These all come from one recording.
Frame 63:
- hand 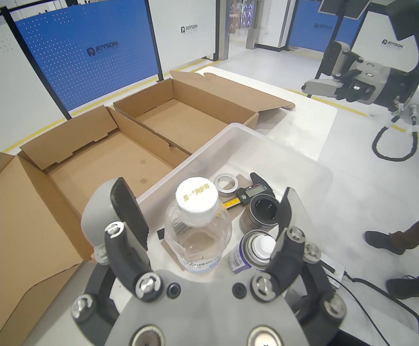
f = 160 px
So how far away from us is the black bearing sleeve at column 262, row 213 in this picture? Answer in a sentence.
Its depth is about 238mm.
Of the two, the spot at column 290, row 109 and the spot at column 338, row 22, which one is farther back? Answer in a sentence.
The farther one is the spot at column 338, row 22.
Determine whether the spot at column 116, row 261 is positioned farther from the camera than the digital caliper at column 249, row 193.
no
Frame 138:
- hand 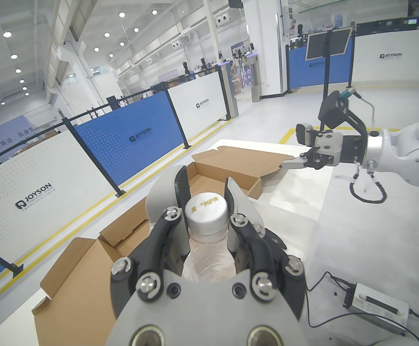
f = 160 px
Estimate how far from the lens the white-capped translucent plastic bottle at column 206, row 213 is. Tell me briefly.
About 114mm.
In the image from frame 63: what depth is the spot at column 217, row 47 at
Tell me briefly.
Roughly 2891mm from the viewpoint.
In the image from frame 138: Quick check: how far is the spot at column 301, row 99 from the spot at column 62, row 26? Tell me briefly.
About 5354mm.
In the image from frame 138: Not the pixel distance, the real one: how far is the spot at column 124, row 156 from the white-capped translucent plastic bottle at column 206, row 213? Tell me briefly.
Around 2531mm.
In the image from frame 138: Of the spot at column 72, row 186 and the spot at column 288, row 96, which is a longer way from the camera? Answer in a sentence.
My answer is the spot at column 288, row 96.
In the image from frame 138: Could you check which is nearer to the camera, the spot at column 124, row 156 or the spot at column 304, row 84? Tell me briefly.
Looks like the spot at column 124, row 156.
